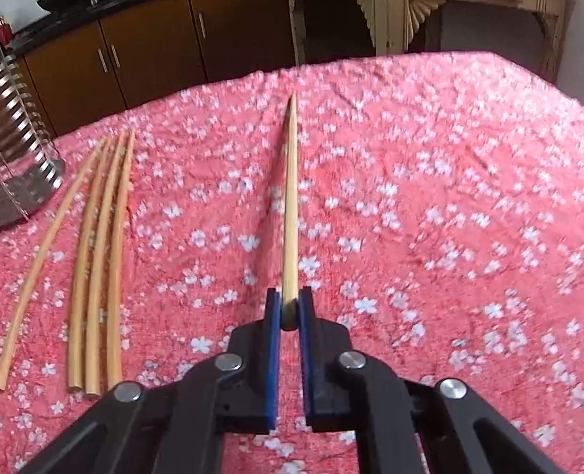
**Tell me the distance from the viewpoint to the spot at pixel column 51, row 0.**
From the lens, the spot at pixel column 51, row 0 is about 32.2 in away.

**Where along the depth axis is the spot at pixel column 107, row 352, counting from the camera?**
Measured from the camera, the spot at pixel column 107, row 352 is 5.3 in away.

**Let me know the depth of the spot at pixel column 199, row 250.**
The distance from the camera to the spot at pixel column 199, row 250 comes out to 7.1 in.

**What distance separates the spot at pixel column 531, row 396 from the camera?**
From the lens, the spot at pixel column 531, row 396 is about 4.1 in away.

**what depth is the spot at pixel column 536, row 73 at**
The camera sees the spot at pixel column 536, row 73 at a depth of 34.9 in.

**Quick one: depth of the spot at pixel column 459, row 238?**
Relative to the camera, the spot at pixel column 459, row 238 sits at a depth of 6.6 in.

**camera to the spot at pixel column 120, row 255 distance pls**
From the lens, the spot at pixel column 120, row 255 is about 7.1 in away.

